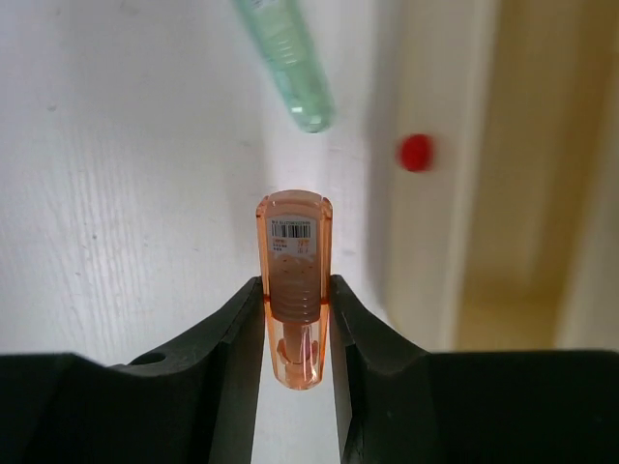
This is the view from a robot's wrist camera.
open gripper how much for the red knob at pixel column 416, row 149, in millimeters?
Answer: That'd be about 17 mm.
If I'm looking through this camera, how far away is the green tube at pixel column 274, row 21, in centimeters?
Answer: 19.1 cm or so.
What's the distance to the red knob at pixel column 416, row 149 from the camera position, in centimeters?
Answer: That's 18.4 cm.
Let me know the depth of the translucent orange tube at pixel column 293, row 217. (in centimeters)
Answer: Somewhere near 12.0 cm.
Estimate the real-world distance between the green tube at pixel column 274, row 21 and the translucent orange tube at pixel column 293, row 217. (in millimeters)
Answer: Best guess: 125 mm.
